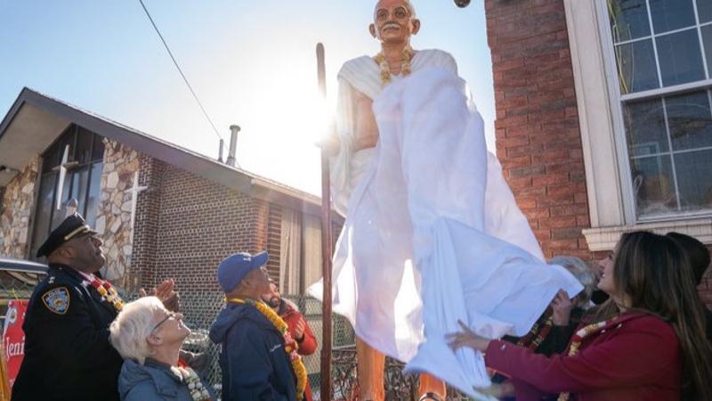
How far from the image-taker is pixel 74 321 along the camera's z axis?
248 centimetres

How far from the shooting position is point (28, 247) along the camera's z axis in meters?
12.6

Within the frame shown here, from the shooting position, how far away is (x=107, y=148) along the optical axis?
12148 mm

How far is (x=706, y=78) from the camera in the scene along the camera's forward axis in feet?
12.3

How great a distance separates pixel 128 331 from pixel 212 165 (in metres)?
7.93

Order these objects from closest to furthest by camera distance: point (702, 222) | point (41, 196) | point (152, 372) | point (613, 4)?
point (152, 372)
point (702, 222)
point (613, 4)
point (41, 196)

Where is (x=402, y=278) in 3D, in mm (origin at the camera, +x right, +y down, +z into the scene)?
(217, 362, 2299)

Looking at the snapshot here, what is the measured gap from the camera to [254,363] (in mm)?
2594

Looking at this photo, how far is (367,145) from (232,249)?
7.80m

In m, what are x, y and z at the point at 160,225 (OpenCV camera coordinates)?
(-4.39, 0.55, 11.11)

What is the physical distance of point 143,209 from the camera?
11000 millimetres

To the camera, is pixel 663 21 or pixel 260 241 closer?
pixel 663 21

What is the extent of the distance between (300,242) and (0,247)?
8423mm

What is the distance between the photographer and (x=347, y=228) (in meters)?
2.42

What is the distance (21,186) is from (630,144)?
14.8 metres

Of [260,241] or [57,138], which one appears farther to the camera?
[57,138]

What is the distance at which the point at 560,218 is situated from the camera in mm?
3902

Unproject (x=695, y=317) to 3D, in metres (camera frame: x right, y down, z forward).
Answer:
(1.18, 0.41, 1.73)

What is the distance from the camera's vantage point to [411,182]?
6.49 ft

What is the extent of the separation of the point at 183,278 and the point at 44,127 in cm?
632

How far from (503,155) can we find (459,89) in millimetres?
2139

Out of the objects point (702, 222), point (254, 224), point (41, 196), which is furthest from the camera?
point (41, 196)

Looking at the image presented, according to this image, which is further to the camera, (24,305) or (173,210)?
(173,210)
